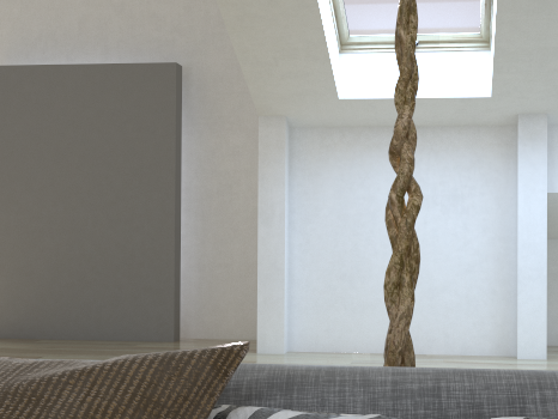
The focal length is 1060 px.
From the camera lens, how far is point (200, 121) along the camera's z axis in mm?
8852

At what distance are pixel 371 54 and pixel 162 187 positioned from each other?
2.17 m

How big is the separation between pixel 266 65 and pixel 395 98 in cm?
550

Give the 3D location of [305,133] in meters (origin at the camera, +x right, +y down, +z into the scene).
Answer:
(0.20, -0.56, 7.84)

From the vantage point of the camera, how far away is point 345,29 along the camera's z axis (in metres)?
7.25

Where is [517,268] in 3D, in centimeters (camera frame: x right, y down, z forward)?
(167, 42, 739)

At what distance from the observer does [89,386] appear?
1.06 metres

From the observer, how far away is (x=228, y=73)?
29.0 ft

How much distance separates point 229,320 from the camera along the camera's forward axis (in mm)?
8763

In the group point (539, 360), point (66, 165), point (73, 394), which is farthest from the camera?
point (66, 165)

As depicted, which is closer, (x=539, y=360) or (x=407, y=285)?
(x=407, y=285)

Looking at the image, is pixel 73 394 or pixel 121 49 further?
pixel 121 49

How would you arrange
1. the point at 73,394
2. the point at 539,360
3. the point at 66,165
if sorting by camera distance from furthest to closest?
the point at 66,165 → the point at 539,360 → the point at 73,394

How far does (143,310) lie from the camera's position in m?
8.56

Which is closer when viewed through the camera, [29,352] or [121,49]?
[29,352]

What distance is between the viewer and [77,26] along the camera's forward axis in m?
9.06

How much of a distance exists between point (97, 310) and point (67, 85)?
1846 mm

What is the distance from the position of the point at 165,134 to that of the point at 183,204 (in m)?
0.64

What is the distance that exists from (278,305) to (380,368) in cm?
648

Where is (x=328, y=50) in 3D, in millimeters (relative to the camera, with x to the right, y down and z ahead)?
(320, -1019, 6835)

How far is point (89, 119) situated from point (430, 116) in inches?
112

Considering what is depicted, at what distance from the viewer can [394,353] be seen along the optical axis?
159 centimetres

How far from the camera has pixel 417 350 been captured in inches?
301
